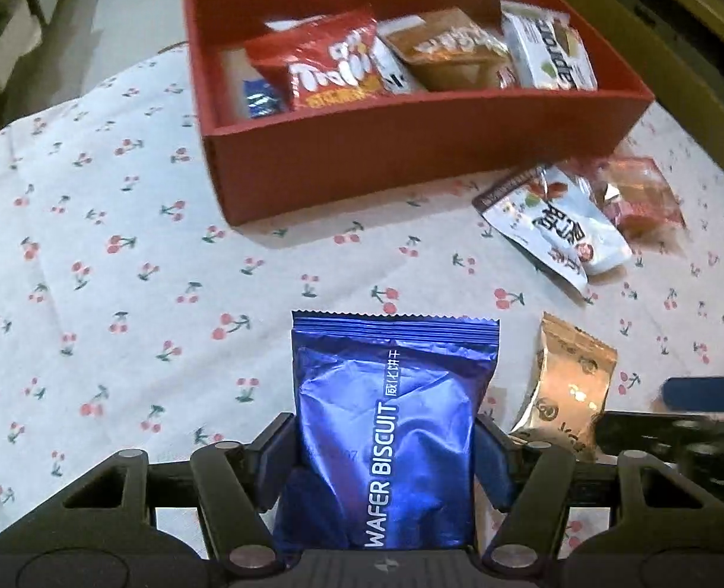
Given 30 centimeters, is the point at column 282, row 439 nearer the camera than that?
yes
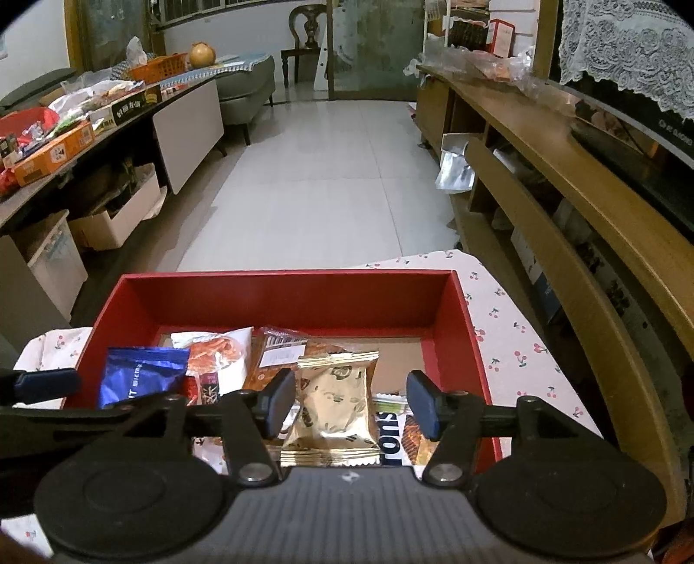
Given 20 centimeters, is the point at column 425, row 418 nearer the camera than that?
yes
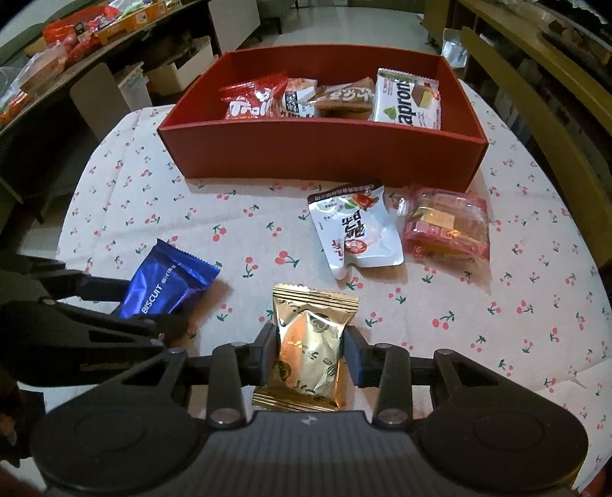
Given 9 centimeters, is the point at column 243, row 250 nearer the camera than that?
no
